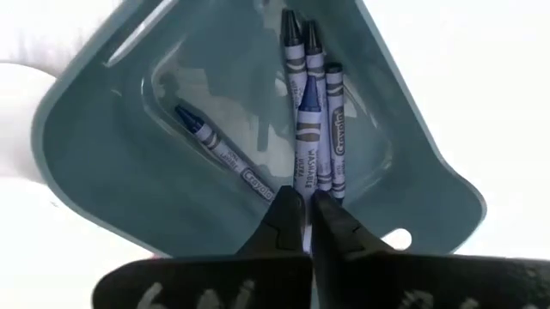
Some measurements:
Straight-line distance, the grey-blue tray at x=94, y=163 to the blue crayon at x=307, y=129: 7 cm.
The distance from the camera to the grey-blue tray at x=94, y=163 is 9 cm.
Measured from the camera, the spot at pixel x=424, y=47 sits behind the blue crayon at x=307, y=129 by 4 cm.
